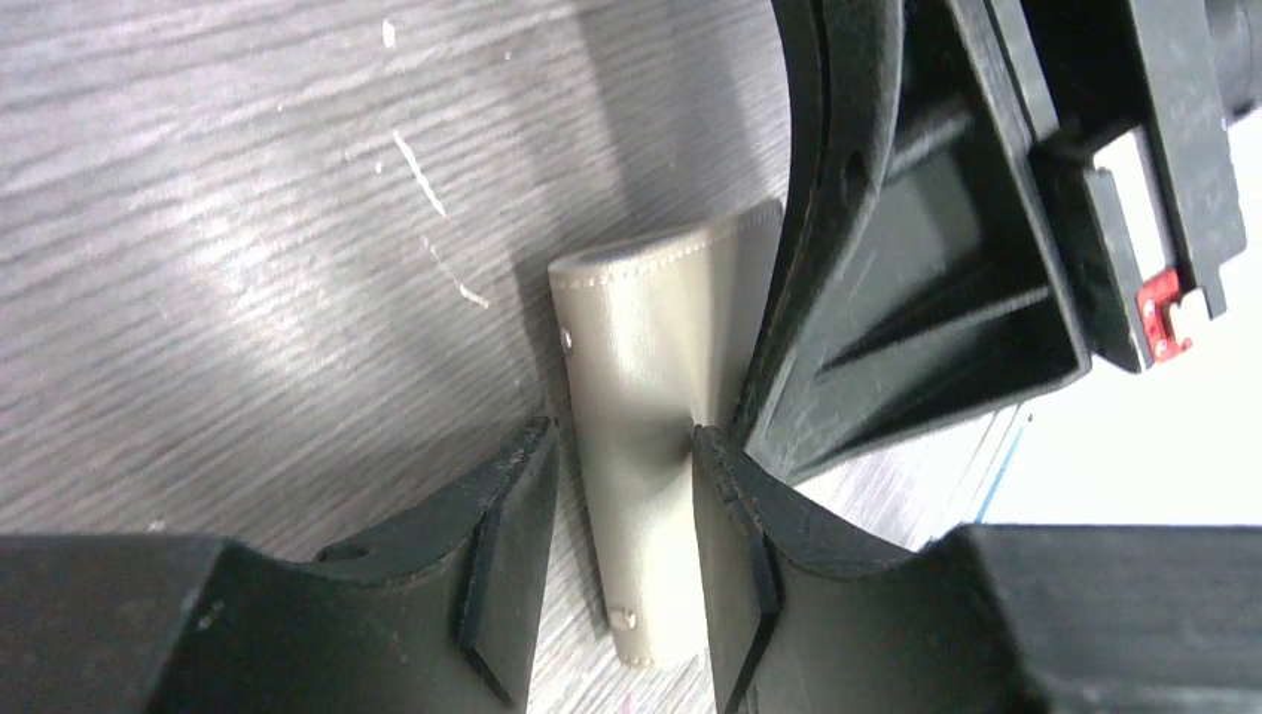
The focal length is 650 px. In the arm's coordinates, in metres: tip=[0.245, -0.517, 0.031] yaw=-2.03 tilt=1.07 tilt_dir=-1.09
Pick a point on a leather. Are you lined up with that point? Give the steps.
Leather: pixel (660, 296)
Going straight down, the gripper lands at: (620, 438)
Offset right in the picture: about -0.003 m
Offset up in the picture: about 0.032 m
Picture right, in the arm's axes = (cos(yaw), sin(yaw)) = (cos(-2.03), sin(-2.03)) = (-0.443, -0.896)
Picture up, in the arm's axes = (-sin(yaw), cos(yaw)) = (0.896, -0.443)
Move = offset right * picture right + offset up * picture up = -0.003 * (-0.443, -0.896) + 0.032 * (0.896, -0.443) = (0.030, -0.011) m
Goal = tip + move = (0.245, -0.517) + (0.030, -0.011) = (0.275, -0.528) m
Length of the move = sqrt(0.030^2 + (-0.011)^2) = 0.032 m
Lined up (within 0.02 m)? 0.032 >= 0.02, so no
